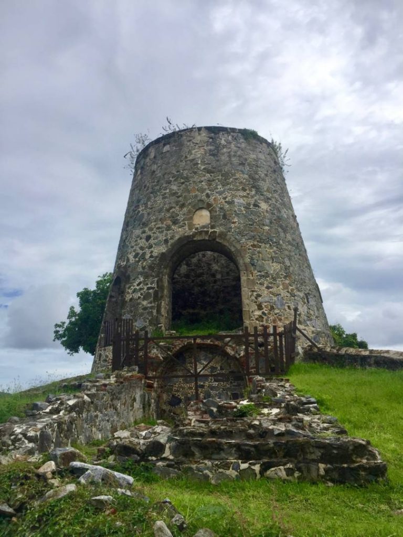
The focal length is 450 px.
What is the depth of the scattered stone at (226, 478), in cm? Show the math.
Edge pixels: (210, 479), (238, 473)
Physical size ~ 32.3 cm
Apparent size = sqrt((238 - 210)**2 + (479 - 473)**2) = 29 px
Distance from the camera = focal length * physical size / apparent size = 450 * 32.3 / 29 = 501.2 cm
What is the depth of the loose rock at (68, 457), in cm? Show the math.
Edge pixels: (51, 459), (83, 453)
Physical size ~ 31.3 cm
Apparent size = sqrt((83 - 51)**2 + (459 - 453)**2) = 33 px
Distance from the camera = focal length * physical size / apparent size = 450 * 31.3 / 33 = 426.8 cm
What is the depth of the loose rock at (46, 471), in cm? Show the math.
Edge pixels: (54, 461), (39, 476)
Physical size ~ 18.1 cm
Apparent size = sqrt((54 - 39)**2 + (476 - 461)**2) = 21 px
Distance from the camera = focal length * physical size / apparent size = 450 * 18.1 / 21 = 387.9 cm
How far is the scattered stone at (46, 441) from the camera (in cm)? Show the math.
Edge pixels: (47, 429), (44, 452)
Physical size ~ 29.1 cm
Apparent size = sqrt((47 - 44)**2 + (452 - 429)**2) = 23 px
Distance from the camera = focal length * physical size / apparent size = 450 * 29.1 / 23 = 569.3 cm
